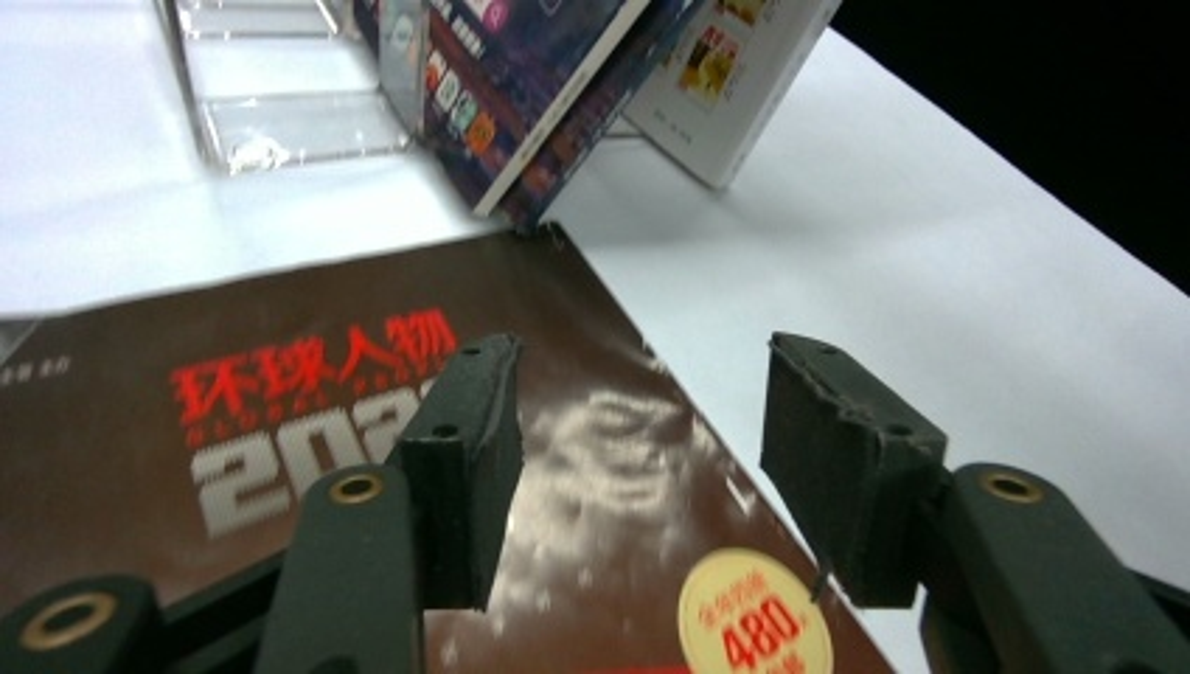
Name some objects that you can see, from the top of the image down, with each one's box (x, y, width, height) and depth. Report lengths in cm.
clear plastic book stand: [157, 0, 253, 174], 26.4 cm
white book: [626, 0, 216, 188], 29.1 cm
dark blue book: [421, 0, 275, 227], 22.7 cm
brown magazine: [0, 233, 890, 441], 15.4 cm

